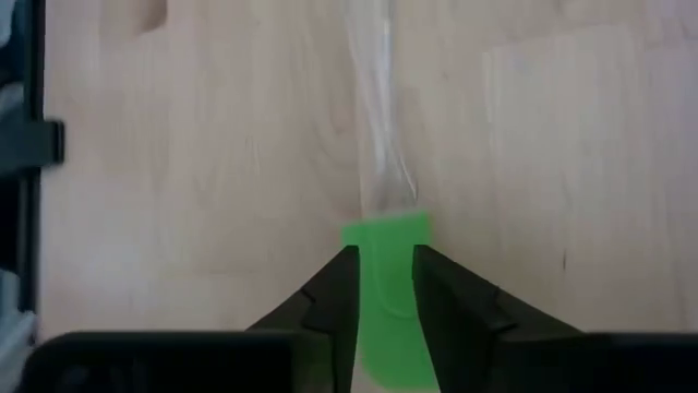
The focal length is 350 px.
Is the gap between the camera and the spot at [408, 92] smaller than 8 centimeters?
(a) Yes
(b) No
b
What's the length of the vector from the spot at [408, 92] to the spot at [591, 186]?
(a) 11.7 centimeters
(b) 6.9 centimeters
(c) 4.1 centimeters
b
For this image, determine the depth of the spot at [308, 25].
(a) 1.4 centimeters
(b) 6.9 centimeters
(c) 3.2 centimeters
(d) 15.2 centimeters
d
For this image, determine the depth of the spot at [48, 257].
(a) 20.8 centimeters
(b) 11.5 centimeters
a
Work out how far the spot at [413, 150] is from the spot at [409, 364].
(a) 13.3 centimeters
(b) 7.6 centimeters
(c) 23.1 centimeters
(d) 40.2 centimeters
b
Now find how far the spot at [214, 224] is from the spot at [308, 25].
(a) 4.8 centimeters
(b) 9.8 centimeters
b
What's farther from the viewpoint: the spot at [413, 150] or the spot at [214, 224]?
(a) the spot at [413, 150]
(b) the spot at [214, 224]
b
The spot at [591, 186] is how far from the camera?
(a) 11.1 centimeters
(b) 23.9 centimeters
a
